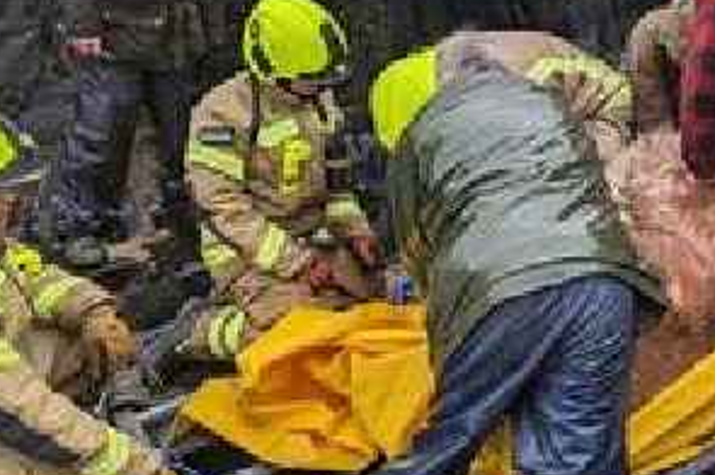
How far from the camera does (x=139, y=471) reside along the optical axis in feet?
15.1

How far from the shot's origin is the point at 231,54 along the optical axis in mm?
7807

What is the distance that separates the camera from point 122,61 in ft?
23.0

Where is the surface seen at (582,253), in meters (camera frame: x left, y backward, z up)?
(-0.55, -3.82, -0.04)

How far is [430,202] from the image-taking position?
162 inches

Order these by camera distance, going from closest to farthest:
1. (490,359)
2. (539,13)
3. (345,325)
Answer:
(490,359) < (345,325) < (539,13)

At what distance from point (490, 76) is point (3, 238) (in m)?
1.48

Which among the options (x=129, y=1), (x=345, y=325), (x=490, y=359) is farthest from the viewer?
(x=129, y=1)

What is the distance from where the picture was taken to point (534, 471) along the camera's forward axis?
13.2 feet

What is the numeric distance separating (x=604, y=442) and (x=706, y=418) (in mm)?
592

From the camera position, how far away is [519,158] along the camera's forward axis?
396 cm

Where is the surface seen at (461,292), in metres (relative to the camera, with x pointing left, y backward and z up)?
(-0.26, -3.90, -0.13)

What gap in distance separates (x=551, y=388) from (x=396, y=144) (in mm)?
874

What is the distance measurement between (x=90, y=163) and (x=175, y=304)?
2.76ft

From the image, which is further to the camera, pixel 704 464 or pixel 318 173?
pixel 318 173

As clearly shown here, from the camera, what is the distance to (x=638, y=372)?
14.6ft

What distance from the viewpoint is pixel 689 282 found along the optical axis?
14.8 feet

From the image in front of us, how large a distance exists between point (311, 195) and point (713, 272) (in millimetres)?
1845

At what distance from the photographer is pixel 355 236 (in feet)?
19.4

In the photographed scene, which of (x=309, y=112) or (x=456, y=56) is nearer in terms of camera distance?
(x=456, y=56)

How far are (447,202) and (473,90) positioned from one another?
13.1 inches

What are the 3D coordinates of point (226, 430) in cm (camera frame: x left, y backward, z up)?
(41, -511, -60)

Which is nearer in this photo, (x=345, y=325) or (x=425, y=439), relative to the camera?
(x=425, y=439)
